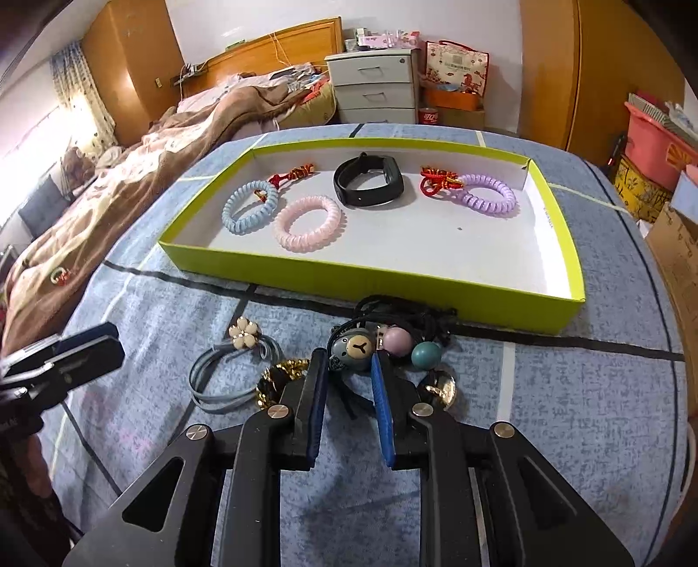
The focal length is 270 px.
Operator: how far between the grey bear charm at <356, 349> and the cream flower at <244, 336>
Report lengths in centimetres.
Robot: 5.7
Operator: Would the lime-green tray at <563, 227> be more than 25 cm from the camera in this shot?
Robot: No
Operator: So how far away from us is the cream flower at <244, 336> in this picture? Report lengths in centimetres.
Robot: 12.9
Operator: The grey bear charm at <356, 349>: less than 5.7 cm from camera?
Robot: No
